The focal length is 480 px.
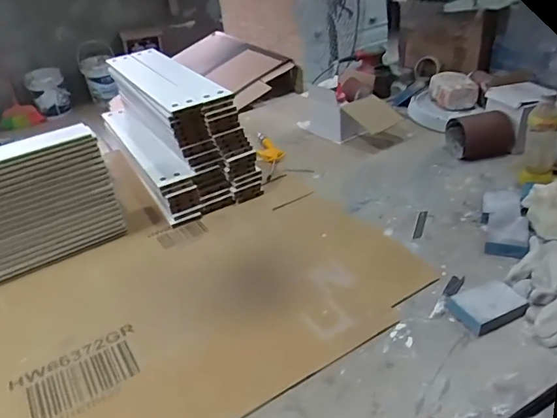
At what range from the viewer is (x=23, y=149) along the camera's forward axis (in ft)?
3.022

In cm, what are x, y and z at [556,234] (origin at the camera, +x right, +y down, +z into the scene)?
(50.8, 4.6, 88.1)

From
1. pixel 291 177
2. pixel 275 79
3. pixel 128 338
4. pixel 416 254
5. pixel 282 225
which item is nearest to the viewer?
pixel 128 338

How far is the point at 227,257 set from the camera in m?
0.956

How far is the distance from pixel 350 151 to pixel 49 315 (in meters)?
0.846

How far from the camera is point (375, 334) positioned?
0.761 meters

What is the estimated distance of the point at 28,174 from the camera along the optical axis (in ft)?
2.930

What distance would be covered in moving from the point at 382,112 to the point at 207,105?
1.862 ft

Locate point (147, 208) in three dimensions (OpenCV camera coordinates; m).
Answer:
(-0.311, -0.001, 1.146)

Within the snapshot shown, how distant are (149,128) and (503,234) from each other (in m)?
0.898

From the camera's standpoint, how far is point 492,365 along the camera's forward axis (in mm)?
683

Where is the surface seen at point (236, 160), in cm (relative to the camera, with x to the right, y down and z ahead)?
(-9.6, -10.9, 109.1)

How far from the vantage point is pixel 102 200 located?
3.264 feet

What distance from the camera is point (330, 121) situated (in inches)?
53.01

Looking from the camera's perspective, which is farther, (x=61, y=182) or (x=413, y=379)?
(x=61, y=182)

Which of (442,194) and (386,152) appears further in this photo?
(386,152)

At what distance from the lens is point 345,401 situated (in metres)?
0.653

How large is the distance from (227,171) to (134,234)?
0.246 metres

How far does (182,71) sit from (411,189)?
63.1 centimetres

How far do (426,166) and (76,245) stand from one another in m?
0.832

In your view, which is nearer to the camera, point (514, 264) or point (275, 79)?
point (514, 264)

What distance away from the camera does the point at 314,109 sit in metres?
1.339

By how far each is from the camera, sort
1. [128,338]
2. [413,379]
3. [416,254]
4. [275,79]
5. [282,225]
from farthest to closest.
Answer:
[275,79] → [282,225] → [416,254] → [128,338] → [413,379]
